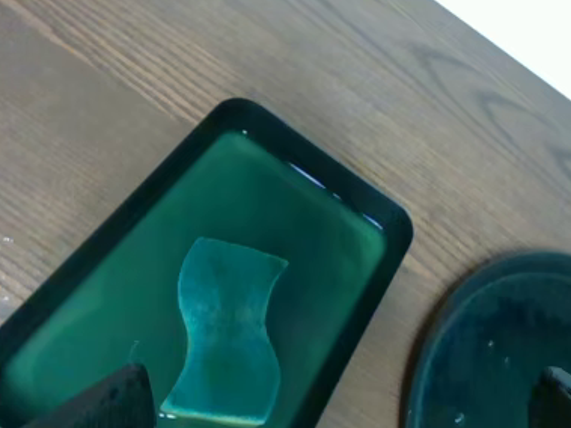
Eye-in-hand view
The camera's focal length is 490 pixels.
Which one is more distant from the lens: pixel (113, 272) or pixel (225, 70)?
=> Pixel (225, 70)
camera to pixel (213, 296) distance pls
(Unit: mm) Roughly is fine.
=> 335 mm
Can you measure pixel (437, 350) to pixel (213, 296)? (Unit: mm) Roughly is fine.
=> 190 mm
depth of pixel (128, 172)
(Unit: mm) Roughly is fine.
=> 389 mm
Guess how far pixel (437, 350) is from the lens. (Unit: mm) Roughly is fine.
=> 390 mm
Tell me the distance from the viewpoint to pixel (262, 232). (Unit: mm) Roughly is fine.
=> 394 mm
